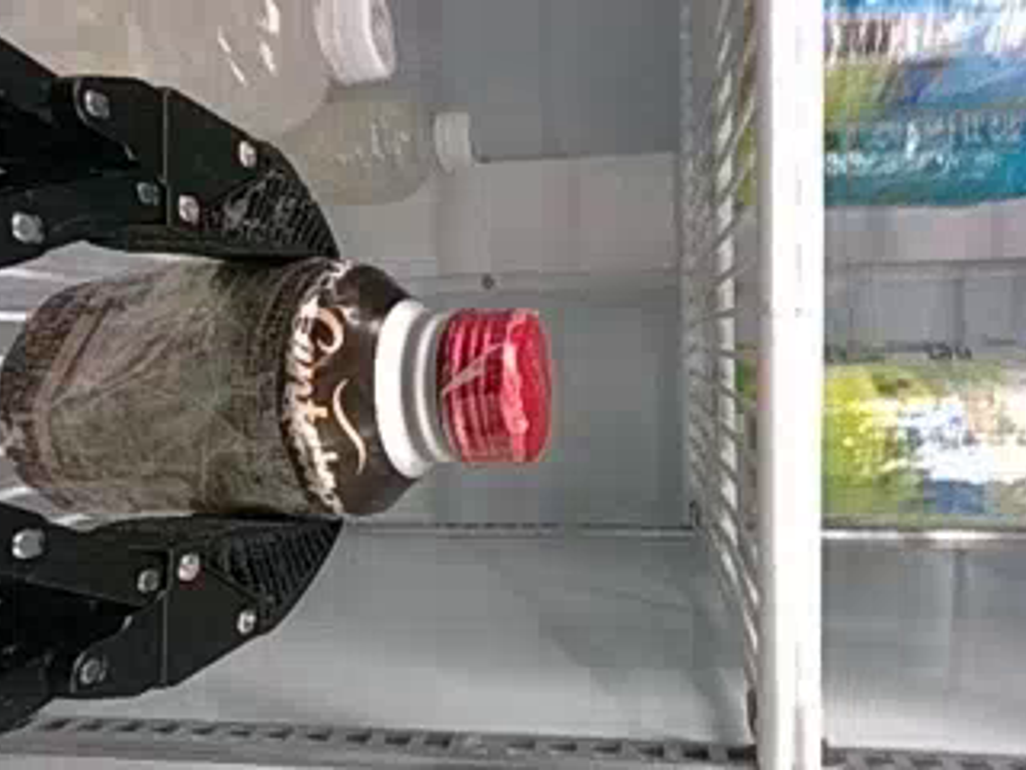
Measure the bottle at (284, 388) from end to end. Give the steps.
Physical size ≈ 13.7 cm
Endpoints: (1, 388), (549, 388)
Apparent size = 549 - 1 = 548 px
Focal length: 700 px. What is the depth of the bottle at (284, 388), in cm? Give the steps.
Depth = focal length * physical size / apparent size = 700 * 13.7 / 548 = 17.5 cm
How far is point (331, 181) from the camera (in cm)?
36.0
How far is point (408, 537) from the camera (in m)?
0.51
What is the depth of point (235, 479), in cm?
16.4
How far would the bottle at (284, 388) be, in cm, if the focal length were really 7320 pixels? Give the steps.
Depth = focal length * physical size / apparent size = 7320 * 13.7 / 548 = 183.0 cm
